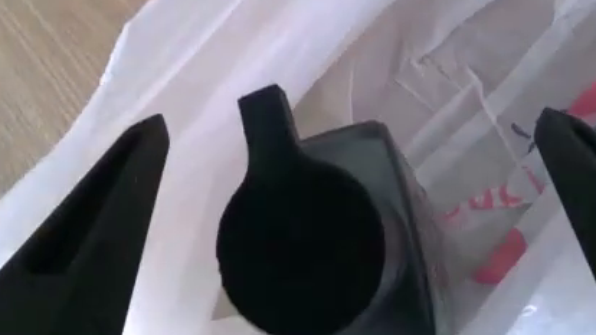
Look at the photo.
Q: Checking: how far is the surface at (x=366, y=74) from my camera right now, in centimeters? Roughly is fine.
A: 21 centimeters.
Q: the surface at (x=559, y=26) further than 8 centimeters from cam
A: Yes.
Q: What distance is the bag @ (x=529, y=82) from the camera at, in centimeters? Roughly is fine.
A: 18 centimeters from the camera.
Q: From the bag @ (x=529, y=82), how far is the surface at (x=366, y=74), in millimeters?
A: Around 69 millimeters.
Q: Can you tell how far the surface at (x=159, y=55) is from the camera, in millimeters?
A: 201 millimeters from the camera.
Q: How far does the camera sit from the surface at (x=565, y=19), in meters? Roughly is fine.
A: About 0.17 meters from the camera.
